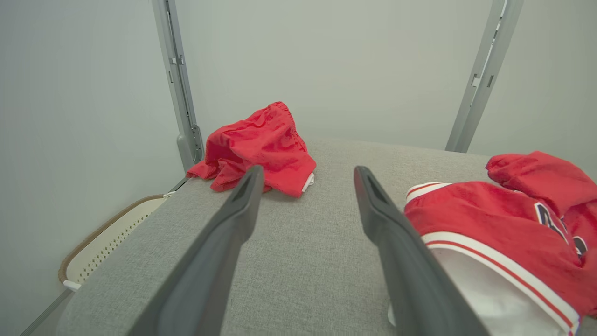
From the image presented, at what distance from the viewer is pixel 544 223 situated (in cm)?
18.1

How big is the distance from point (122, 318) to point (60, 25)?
1.800 ft

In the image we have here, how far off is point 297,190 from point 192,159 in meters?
0.67

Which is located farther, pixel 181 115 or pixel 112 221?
pixel 181 115

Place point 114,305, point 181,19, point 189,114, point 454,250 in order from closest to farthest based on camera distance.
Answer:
point 454,250
point 114,305
point 181,19
point 189,114

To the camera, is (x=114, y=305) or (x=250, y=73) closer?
(x=114, y=305)

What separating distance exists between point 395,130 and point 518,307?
68.6 centimetres

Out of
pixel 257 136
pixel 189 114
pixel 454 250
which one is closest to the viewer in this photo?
pixel 454 250

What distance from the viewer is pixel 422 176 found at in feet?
1.25

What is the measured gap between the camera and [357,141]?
20.21 inches

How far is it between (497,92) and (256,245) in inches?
32.32

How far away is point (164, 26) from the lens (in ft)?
2.24

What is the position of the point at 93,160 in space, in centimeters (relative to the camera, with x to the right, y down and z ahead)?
(-47.6, -0.4, 51.2)

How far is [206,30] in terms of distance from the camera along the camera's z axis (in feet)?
2.46

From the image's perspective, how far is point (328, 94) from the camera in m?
0.77

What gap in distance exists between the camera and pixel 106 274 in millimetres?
241

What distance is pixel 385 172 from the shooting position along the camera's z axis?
1.274ft

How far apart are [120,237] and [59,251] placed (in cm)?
13.9

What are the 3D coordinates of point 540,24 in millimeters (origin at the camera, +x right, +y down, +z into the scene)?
(649, -368, 564)

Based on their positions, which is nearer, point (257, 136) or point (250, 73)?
point (257, 136)

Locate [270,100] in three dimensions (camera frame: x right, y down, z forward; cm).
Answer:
(-9.8, -22.2, 81.8)

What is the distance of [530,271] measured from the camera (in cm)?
15.6

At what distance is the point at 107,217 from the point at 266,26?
0.70 meters
